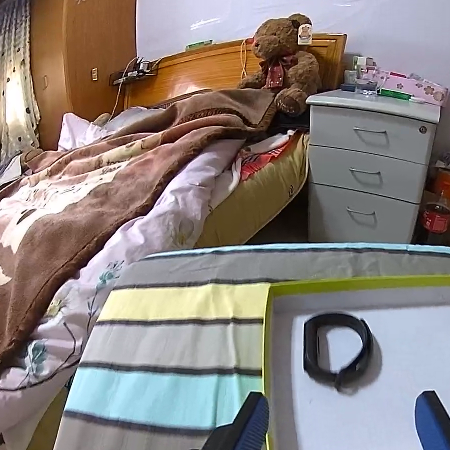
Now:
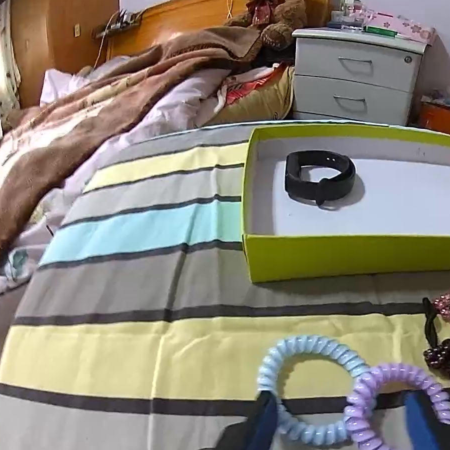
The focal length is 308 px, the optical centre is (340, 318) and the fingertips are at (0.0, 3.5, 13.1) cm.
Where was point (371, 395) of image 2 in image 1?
out of view
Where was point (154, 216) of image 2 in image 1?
[177, 382]
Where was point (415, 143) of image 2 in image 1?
[434, 287]
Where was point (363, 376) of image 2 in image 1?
out of view
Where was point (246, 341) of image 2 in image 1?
out of view
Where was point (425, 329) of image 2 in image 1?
out of view
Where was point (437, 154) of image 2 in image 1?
out of view
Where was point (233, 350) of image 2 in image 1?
out of view
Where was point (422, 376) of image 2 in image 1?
out of view
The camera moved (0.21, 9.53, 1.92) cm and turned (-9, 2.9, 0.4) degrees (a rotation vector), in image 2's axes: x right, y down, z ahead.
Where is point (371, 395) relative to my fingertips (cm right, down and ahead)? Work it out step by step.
Same point in image 1: out of view, so can't triangulate
Depth: about 13.3 cm
Right of the camera = (x - centre x) * depth / focal length = (371 - 340) * 13.3 / 308 = 1.3 cm
Down from the camera = (y - centre y) * depth / focal length = (395 - 318) * 13.3 / 308 = 3.3 cm
Offset = (right, down, depth) - fingertips = (1.3, 3.3, 13.3) - (0.0, 3.5, 13.1) = (1.3, -0.2, 0.2) cm
Between the fingers? yes
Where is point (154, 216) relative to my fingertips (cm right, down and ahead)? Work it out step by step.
Same point in image 1: (177, 382)
Lens distortion: too large to triangulate
Depth: about 19.2 cm
Right of the camera: about -14.0 cm
Down from the camera: about -7.7 cm
Offset = (right, down, depth) - fingertips = (-14.0, -7.7, 19.2) - (0.0, 3.5, 13.1) = (-14.0, -11.2, 6.1) cm
Between the fingers? no
